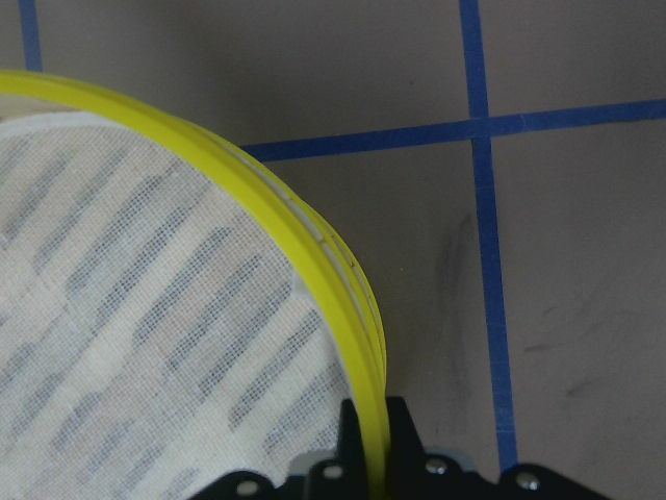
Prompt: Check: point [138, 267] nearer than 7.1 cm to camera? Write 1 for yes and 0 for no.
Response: 0

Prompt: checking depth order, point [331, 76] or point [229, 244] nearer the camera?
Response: point [229, 244]

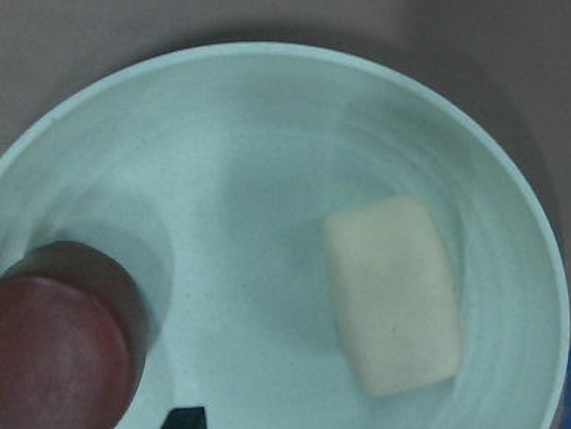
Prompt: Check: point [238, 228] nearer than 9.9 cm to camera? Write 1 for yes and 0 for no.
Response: 0

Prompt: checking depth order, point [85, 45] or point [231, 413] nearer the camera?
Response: point [85, 45]

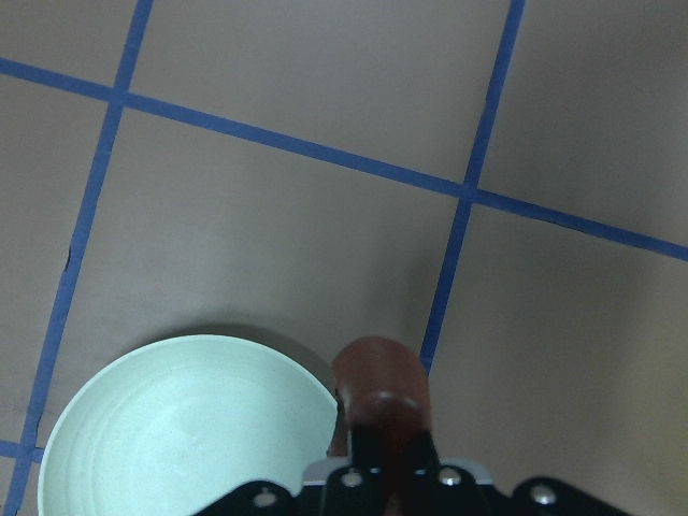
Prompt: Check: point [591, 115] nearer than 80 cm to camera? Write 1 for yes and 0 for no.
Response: 1

